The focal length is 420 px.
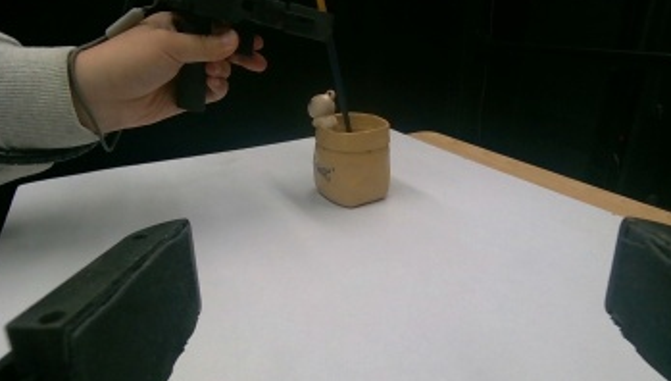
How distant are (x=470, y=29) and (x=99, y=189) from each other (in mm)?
1275

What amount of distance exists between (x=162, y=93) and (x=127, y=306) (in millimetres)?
343

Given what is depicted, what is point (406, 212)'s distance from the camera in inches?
15.77

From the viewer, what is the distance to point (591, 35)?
54.83 inches

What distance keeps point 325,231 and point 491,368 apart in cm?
18.7

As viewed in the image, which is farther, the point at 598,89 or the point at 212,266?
the point at 598,89

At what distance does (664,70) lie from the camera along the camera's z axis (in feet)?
3.100

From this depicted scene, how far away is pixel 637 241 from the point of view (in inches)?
2.80

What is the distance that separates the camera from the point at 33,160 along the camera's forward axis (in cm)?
34.8

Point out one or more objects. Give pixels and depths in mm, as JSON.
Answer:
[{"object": "cup", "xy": [352, 158], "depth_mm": 394}]

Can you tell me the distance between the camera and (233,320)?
267mm

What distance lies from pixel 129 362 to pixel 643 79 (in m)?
1.619

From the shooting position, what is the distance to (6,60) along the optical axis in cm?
32.2

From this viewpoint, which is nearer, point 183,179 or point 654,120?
point 183,179

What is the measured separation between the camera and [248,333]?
25.4 cm

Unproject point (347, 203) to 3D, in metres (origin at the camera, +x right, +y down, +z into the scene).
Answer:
(0.012, 0.013, 0.411)

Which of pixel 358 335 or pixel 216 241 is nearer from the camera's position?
pixel 358 335

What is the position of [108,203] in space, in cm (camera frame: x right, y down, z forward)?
(-23.0, 1.3, 44.0)
